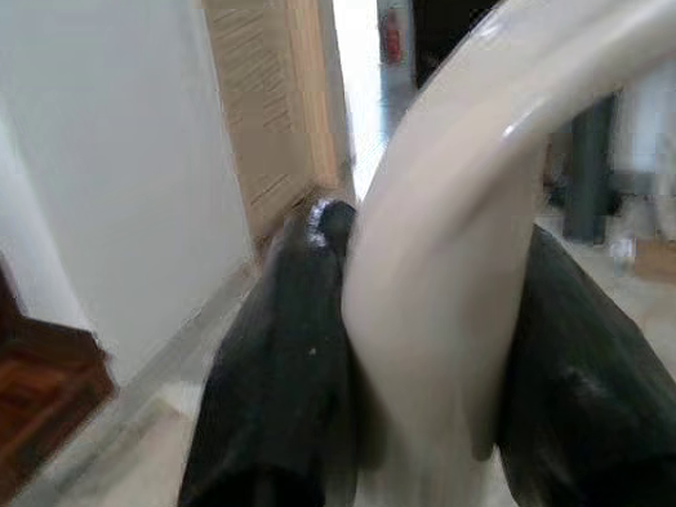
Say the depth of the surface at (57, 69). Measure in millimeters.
about 854mm
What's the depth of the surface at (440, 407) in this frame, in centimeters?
about 6.3cm
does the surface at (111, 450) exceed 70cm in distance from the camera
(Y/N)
Y
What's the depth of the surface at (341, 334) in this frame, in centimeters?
about 6.1cm
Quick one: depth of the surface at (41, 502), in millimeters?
about 897mm
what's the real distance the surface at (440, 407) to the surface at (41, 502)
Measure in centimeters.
about 105.1cm
